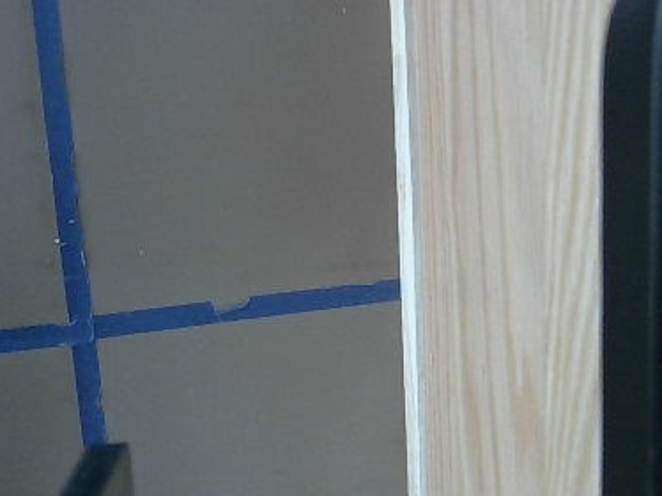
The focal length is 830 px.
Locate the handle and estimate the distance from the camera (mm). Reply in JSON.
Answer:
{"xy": [645, 378], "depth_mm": 123}

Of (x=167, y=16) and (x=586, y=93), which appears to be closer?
(x=586, y=93)

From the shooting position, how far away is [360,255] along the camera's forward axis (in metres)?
0.355

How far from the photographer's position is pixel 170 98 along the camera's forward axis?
0.328m

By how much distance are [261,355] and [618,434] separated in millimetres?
234

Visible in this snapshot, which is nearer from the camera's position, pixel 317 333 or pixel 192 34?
pixel 192 34

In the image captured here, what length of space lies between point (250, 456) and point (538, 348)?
0.152 m

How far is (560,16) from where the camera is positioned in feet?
0.753

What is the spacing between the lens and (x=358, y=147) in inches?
13.75

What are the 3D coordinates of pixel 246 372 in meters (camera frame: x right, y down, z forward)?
(-0.036, 0.053, 0.350)

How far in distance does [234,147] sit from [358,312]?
0.289ft

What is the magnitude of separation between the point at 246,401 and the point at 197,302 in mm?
48

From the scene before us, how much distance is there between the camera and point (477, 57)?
0.280 meters

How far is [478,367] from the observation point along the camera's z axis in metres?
0.299

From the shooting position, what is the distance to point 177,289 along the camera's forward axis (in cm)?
33.8

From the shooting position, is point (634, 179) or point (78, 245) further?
point (78, 245)

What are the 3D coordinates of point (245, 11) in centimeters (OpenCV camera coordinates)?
(-3.4, -9.4, 33.1)

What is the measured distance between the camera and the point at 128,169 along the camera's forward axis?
1.074ft
